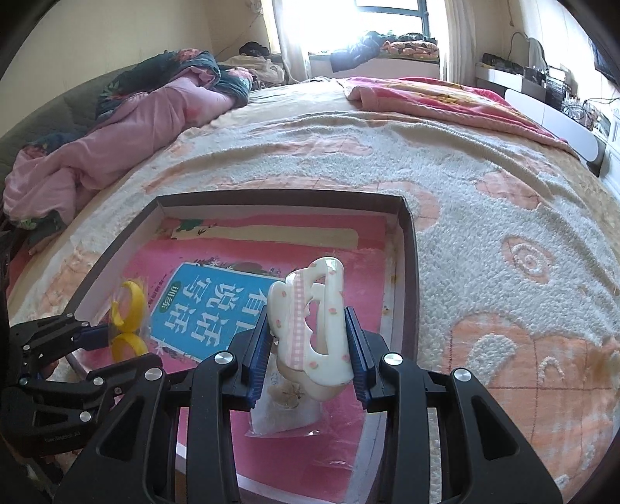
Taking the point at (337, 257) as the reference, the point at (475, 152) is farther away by 11cm.
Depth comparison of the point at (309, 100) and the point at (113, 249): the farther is the point at (309, 100).
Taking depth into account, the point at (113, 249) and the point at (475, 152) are 55cm apart.
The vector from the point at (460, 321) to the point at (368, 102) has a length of 54cm.
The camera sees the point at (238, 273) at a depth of 20cm.
